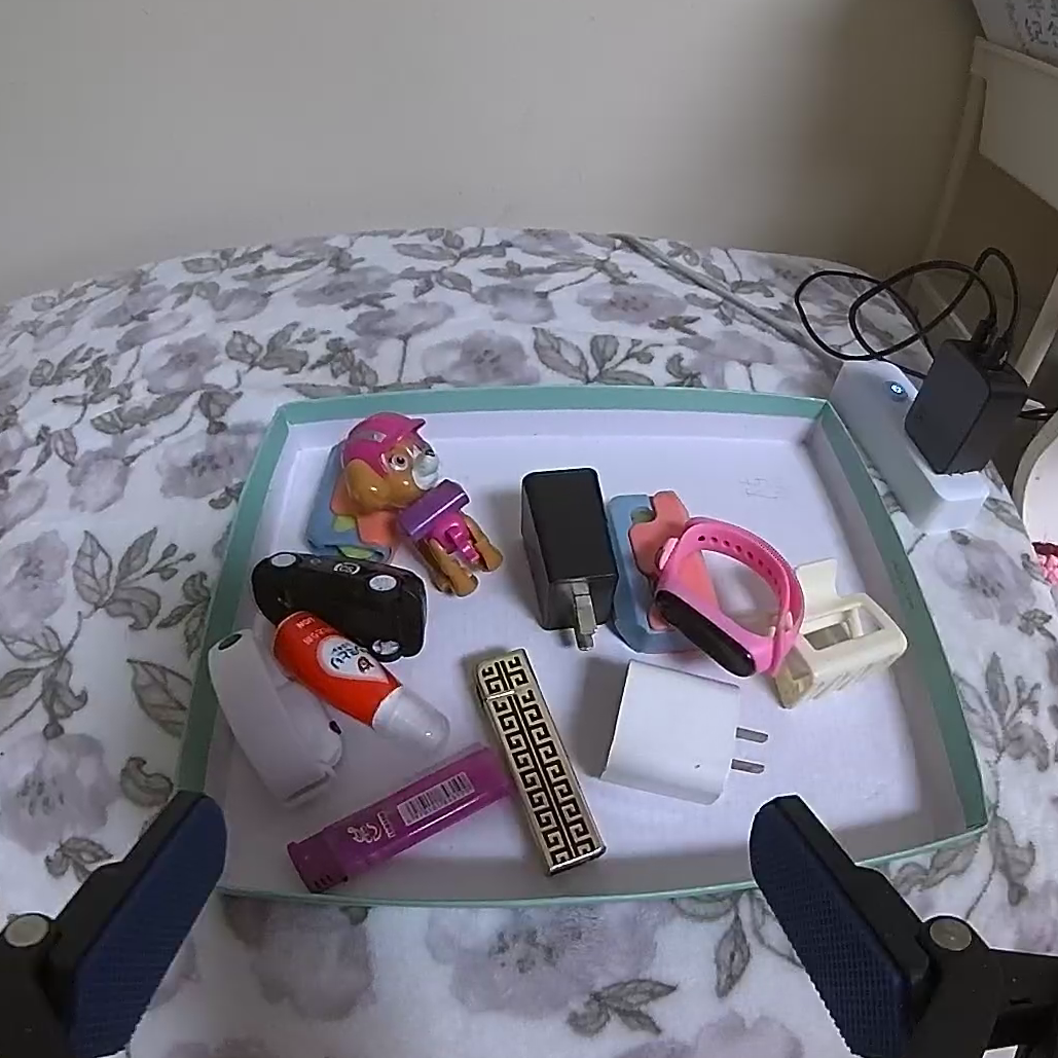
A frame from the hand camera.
<question>width check, the black charger seen at <564, 545> vs 2 cm: is it wider</question>
<answer>yes</answer>
<question>I'm wondering how far the purple stick seen at <397, 819> is from the gold-patterned bar seen at <539, 759>. Tell me briefly.</question>
<answer>Around 5.2 cm, point to point.</answer>
<question>In three-dimensional space, how far apart are the flowered bedspread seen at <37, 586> and the black toy car seen at <341, 596>? Tell me briefly.</question>
<answer>Best guess: 19.6 cm.</answer>
<question>What distance is there between the pink pup toy seen at <392, 474> and the orange glue tube seen at <347, 672>? Tell me briefly.</question>
<answer>approx 7.8 cm</answer>
<question>what is distance of the white charger seen at <665, 733> to the camera
Answer in a sentence.</question>
<answer>It's about 19.9 cm away.</answer>
<question>Distance, the teal-rimmed white tray seen at <940, 667> to the white charger seen at <665, 733>? Answer in a sentence.</question>
<answer>The distance is about 12.8 cm.</answer>
